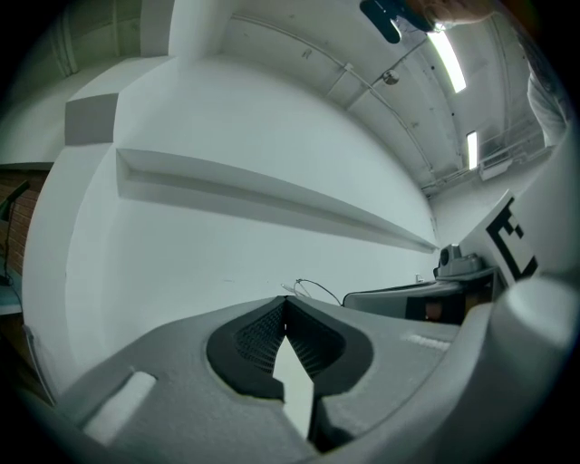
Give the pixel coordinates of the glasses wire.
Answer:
(325,289)

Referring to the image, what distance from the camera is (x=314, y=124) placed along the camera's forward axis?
0.87 meters

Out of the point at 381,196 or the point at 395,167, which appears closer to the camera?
the point at 381,196

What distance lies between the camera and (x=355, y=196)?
2.701ft

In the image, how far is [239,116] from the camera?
569 mm

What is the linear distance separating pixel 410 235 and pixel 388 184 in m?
0.71

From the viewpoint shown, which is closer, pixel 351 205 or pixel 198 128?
pixel 198 128

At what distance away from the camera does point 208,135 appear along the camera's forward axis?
18.24 inches

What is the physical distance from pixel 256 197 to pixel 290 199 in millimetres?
185

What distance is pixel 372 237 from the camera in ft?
3.54

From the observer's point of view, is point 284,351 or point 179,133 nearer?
point 179,133

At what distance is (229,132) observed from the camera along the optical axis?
51.5 centimetres

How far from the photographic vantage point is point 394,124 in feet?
4.88

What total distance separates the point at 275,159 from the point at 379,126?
2191 mm

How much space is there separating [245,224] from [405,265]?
1.84 m

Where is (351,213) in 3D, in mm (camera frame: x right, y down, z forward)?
(420, -117, 881)

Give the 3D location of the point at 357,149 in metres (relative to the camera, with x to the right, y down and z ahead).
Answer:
(0.645, -0.775, 1.108)

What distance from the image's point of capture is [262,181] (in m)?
0.59
